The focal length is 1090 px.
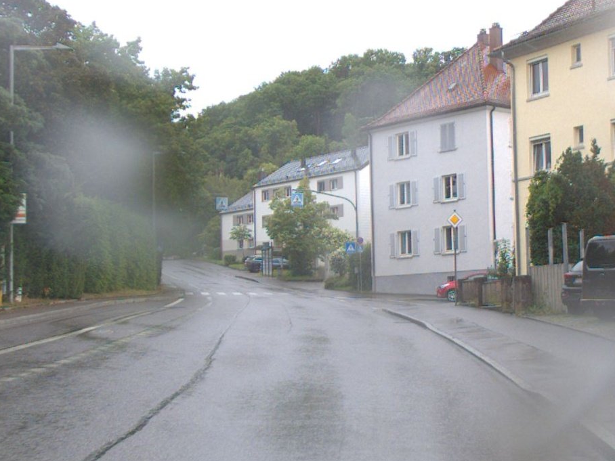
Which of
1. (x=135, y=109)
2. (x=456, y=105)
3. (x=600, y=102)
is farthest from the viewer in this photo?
(x=135, y=109)

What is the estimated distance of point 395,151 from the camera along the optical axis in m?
64.2

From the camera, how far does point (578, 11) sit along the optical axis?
39.5 m

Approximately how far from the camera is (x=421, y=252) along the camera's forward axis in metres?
62.2

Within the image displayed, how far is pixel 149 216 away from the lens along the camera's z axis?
68600 mm

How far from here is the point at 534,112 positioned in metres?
40.1

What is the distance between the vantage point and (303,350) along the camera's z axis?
63.4 feet

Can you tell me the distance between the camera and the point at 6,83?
39.9 metres

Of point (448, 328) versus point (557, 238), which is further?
point (557, 238)

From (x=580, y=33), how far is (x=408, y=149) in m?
26.3

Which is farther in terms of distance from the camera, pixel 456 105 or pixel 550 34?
pixel 456 105

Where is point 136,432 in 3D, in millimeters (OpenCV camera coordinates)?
(-1531, 1731, 9887)

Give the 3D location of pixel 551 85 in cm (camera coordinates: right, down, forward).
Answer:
(882, -499, 3922)

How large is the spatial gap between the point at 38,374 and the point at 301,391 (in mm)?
4197

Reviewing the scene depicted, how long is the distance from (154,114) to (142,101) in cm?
98

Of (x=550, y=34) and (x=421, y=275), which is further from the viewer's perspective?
(x=421, y=275)

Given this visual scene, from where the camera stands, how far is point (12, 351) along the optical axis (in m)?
19.4

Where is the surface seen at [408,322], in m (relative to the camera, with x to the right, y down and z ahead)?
(2.67, 2.32, 28.77)

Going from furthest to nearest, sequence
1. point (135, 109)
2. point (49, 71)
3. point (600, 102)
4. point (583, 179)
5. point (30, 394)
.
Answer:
point (135, 109), point (49, 71), point (600, 102), point (583, 179), point (30, 394)

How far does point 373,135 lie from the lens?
2587 inches

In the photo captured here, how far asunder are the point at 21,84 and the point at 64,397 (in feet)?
92.2

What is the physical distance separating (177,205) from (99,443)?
5999 cm

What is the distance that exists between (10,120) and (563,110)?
18.8 m
